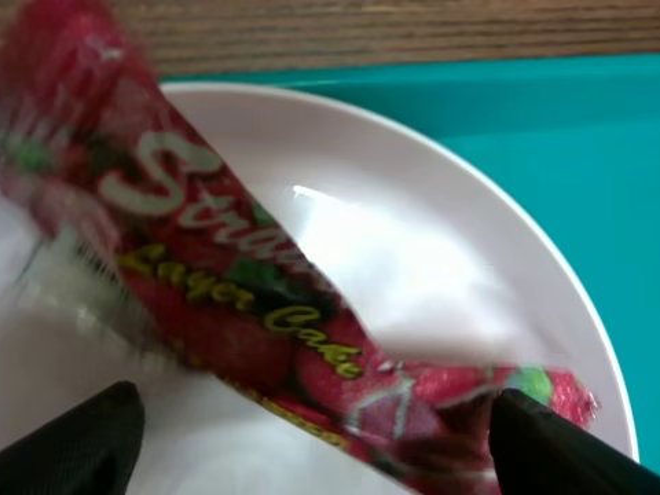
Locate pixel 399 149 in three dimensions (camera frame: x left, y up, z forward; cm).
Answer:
(-1.5, 2.2, 10.0)

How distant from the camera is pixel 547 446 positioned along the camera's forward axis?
2.90 inches

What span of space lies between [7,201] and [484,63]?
115 mm

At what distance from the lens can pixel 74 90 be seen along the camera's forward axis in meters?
0.072

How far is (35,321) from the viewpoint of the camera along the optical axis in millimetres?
94

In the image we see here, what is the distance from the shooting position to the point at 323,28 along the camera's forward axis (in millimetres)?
116

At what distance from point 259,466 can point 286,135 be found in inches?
3.17

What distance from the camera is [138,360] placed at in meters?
0.100

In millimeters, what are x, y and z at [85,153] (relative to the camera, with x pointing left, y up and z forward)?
(41, 16, 74)

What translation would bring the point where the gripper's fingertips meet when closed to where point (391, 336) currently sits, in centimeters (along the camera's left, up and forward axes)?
(-1.8, 1.2, 1.6)

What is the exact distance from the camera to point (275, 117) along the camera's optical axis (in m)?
0.095

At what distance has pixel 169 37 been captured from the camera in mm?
107

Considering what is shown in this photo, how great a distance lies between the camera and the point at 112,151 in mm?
74

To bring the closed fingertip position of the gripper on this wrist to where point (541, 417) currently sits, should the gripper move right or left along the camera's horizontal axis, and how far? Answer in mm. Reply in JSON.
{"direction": "right", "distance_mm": 40}

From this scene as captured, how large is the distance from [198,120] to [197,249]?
29 millimetres

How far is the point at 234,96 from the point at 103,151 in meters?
0.028

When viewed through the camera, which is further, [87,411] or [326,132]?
[326,132]

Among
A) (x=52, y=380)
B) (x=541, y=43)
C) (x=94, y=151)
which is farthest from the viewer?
(x=541, y=43)

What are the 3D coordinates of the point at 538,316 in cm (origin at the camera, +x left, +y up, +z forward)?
(-5.1, -1.7, 11.0)

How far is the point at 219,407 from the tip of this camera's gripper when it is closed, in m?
0.026

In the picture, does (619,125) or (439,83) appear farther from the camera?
(619,125)

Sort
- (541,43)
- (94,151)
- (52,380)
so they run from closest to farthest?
(94,151)
(52,380)
(541,43)

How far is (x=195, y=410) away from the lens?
105 millimetres

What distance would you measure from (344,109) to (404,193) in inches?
0.98

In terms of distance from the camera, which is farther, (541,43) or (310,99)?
(541,43)

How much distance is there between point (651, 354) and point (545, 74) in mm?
91

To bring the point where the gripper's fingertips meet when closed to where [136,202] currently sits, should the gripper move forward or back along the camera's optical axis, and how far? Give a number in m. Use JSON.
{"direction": "back", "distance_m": 0.019}
